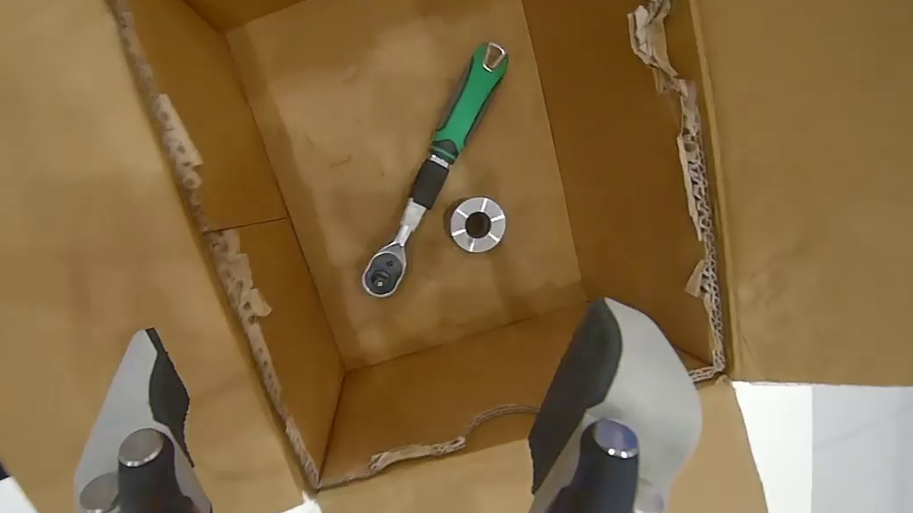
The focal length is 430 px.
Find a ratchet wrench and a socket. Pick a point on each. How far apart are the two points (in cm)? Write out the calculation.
Ratchet wrench: pixel (438, 161), depth: about 32.0 cm
Socket: pixel (478, 224), depth: about 31.0 cm
Offset across the image: about 5.7 cm
Depth offset = 32.0 - 31.0 = 1.0 cm
Total distance = sqrt(offset across the image^2 + depth offset^2) = sqrt(5.7^2 + 1.0^2) = 5.8 cm
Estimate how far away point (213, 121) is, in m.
0.24
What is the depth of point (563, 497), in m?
0.07
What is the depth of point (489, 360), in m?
0.32
